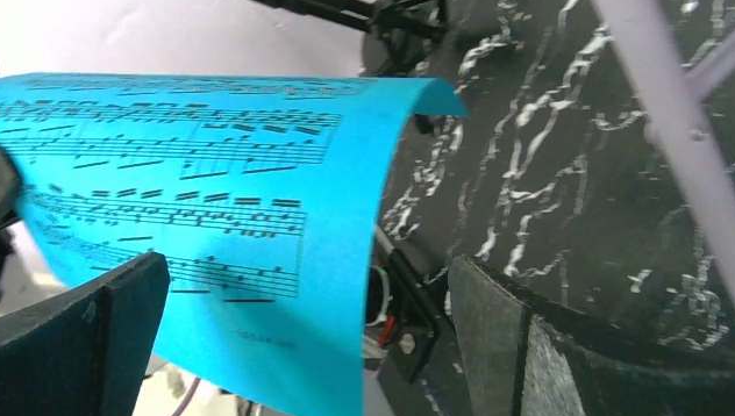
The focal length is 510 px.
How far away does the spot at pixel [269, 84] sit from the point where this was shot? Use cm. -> 18.4
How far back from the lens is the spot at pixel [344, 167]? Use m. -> 0.142
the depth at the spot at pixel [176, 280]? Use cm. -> 15.8
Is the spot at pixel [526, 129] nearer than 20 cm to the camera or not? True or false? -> false
